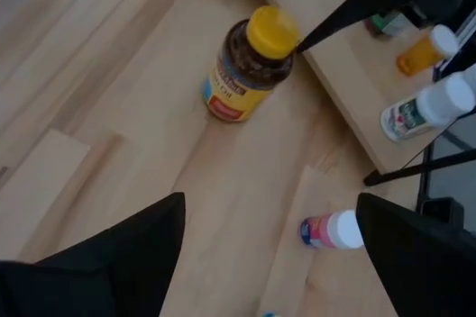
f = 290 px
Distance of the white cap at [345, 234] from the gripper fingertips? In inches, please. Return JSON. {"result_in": 8.2}
